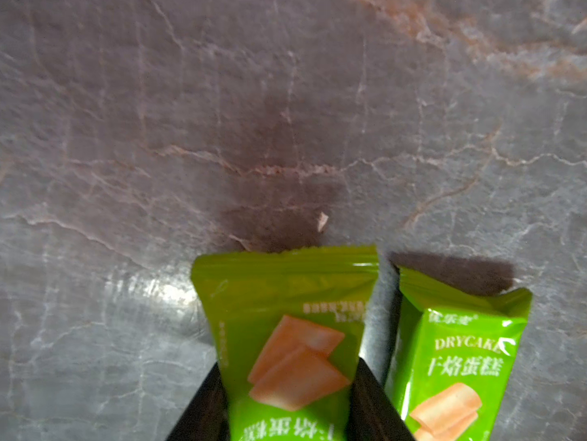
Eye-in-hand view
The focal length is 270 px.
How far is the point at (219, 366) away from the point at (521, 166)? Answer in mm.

121 mm

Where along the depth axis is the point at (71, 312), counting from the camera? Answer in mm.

96 mm

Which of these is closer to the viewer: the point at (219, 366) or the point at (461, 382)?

the point at (219, 366)

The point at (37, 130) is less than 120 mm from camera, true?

yes

